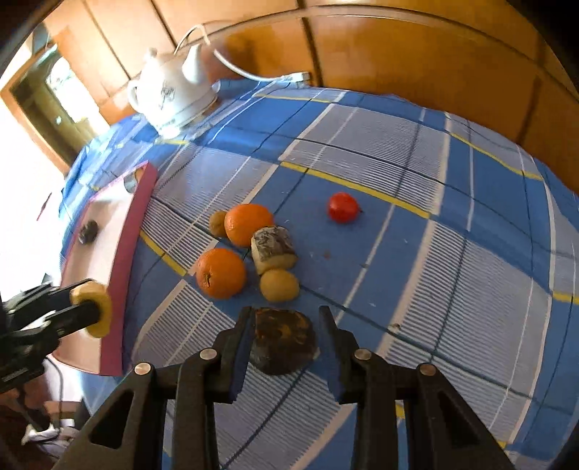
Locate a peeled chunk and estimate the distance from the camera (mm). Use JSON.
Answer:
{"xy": [273, 249], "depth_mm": 157}

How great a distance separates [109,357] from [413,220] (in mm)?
314

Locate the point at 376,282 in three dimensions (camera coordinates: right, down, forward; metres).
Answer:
(0.070, 0.023, 0.157)

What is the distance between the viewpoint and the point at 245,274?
169 millimetres

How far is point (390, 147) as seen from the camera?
0.214m

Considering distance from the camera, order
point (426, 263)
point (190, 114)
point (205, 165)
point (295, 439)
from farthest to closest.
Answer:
point (190, 114) > point (205, 165) > point (426, 263) > point (295, 439)

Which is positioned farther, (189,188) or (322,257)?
(189,188)

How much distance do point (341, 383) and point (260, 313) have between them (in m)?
0.087

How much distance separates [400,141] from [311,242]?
0.562 ft

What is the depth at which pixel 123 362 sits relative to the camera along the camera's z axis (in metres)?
0.164

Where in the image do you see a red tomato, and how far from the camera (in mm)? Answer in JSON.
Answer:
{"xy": [343, 206], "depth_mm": 174}

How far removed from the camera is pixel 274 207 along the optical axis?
0.211 m

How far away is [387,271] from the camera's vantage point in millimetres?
159

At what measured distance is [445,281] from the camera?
0.464ft

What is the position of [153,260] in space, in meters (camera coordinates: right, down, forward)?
(-0.141, 0.009, 0.209)

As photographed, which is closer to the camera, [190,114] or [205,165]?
[205,165]

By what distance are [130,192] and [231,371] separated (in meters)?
0.330

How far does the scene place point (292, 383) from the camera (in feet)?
0.449

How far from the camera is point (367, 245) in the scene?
0.566ft
